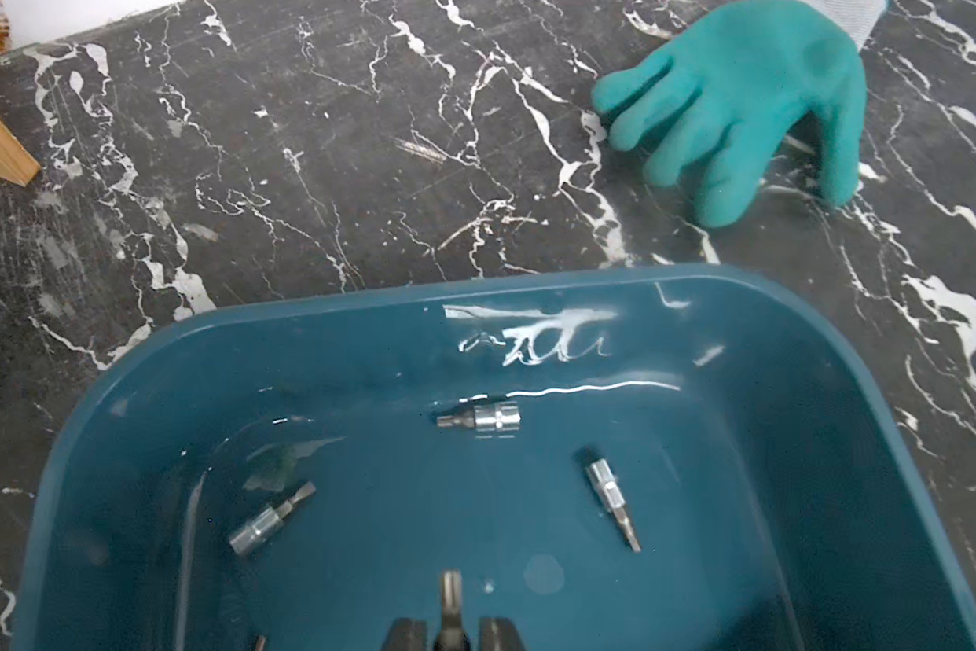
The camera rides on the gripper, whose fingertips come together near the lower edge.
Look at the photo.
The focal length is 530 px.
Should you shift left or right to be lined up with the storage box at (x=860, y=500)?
right

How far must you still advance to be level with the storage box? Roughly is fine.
3in

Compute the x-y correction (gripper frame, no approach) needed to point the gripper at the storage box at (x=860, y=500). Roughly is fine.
5in right; 1in down

